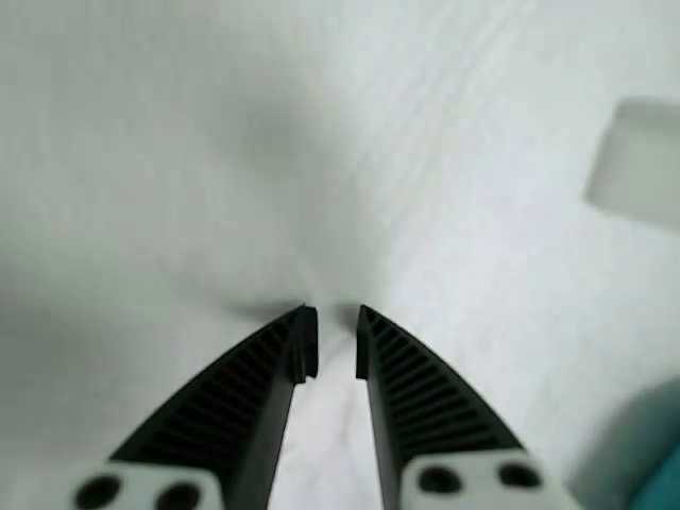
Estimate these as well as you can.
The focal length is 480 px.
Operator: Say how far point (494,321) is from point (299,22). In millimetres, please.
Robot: 113mm
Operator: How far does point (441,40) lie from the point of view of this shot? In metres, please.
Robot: 0.138m
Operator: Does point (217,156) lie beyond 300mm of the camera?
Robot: no
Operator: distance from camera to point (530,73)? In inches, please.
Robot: 5.6in
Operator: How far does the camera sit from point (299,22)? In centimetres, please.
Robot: 13.3cm
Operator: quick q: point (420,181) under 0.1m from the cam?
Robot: no
